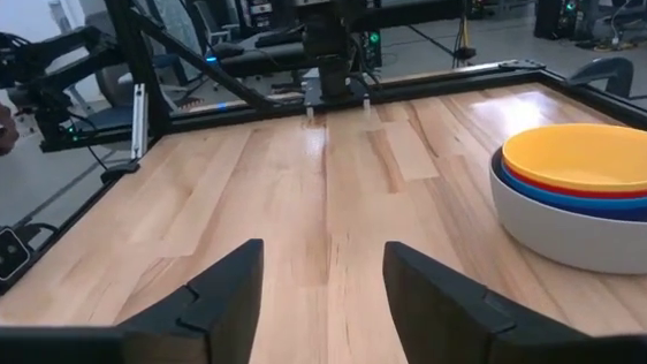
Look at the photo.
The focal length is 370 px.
Does the grey outer bowl @ (576, 227) lie closer than 5 in to the tips of the claw? True or false?
False.
how far from the yellow bowl @ (587, 157) are the gripper tips right now
In inches, please. Digits only.
13.7
